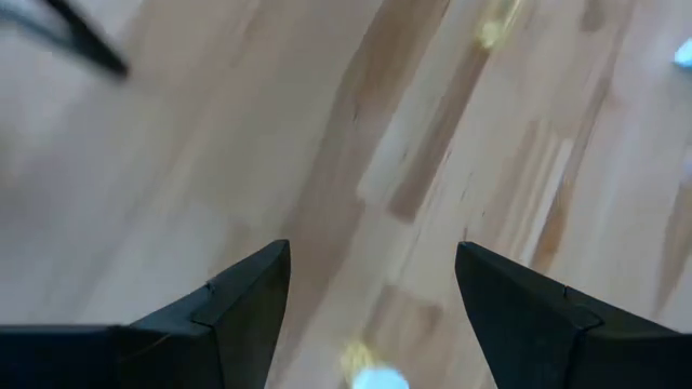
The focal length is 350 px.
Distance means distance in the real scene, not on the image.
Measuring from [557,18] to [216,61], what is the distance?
10.17 inches

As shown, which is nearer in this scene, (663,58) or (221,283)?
(221,283)

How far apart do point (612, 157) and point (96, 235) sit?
0.358 metres

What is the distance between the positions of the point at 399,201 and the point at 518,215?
0.088 m

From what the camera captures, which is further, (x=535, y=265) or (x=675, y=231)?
(x=675, y=231)

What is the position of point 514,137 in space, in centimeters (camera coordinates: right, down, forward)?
(12.0, -4.3, 25.4)

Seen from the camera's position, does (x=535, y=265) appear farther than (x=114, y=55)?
Yes

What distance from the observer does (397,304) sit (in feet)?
0.738

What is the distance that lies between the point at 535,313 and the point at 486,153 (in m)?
0.195

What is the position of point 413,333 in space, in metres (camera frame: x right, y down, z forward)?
(0.042, 0.087, 0.224)

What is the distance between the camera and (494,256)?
0.307 ft

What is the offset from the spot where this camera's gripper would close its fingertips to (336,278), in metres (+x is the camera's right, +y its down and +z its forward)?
(-0.017, 0.032, 0.111)

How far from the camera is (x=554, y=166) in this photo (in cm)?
25.7

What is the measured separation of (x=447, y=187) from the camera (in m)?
0.240

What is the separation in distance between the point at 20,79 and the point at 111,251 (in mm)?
114

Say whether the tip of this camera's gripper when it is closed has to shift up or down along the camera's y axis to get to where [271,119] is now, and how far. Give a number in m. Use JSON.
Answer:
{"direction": "up", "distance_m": 0.069}

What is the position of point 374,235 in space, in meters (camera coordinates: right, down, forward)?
(0.017, 0.024, 0.228)

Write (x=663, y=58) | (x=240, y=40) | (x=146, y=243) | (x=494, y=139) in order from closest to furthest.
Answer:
(x=146, y=243) < (x=240, y=40) < (x=494, y=139) < (x=663, y=58)

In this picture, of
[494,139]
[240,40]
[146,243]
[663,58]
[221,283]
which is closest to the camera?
[221,283]

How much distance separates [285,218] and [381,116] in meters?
0.094

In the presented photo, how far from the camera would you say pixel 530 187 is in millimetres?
251

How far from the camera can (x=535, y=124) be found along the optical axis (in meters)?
0.258

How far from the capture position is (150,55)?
21.7 cm

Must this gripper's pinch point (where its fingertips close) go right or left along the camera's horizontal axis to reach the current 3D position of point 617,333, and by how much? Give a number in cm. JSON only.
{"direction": "right", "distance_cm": 3.4}

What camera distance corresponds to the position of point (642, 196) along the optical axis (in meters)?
0.266

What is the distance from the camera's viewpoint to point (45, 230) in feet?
0.644

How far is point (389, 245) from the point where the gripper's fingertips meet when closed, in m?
0.121
